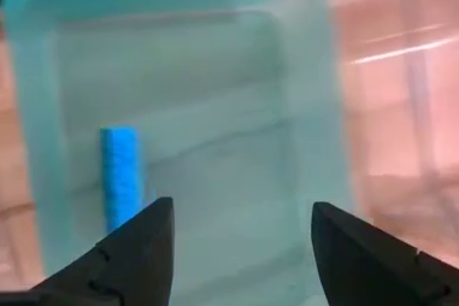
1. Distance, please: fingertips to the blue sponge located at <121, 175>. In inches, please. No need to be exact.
3in.
